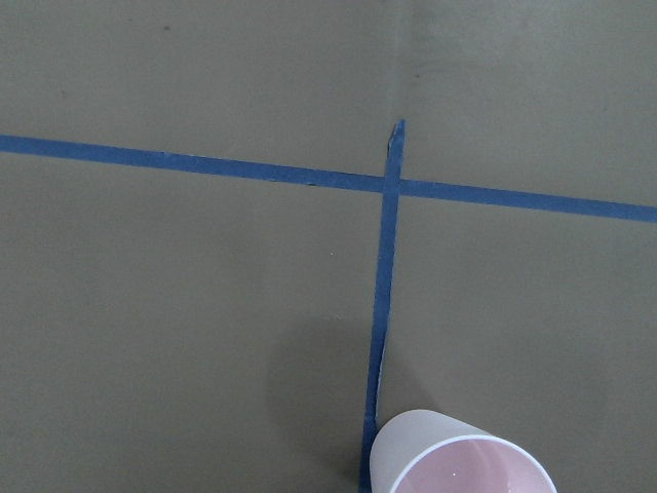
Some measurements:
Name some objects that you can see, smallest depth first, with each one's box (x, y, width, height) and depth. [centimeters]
- blue tape: [0, 135, 384, 58], 27.3 cm
- blue tape: [359, 120, 46, 373], 28.9 cm
- blue tape: [400, 180, 257, 43], 29.0 cm

